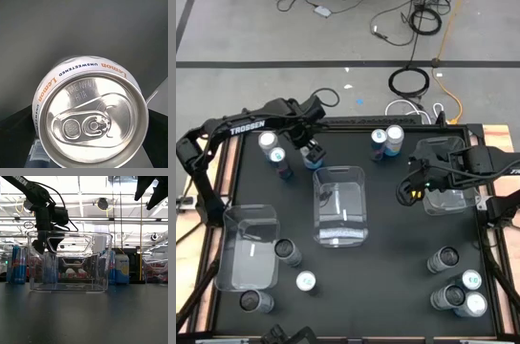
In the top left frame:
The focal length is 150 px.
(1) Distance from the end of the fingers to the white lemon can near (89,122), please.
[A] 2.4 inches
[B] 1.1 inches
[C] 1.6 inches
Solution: B
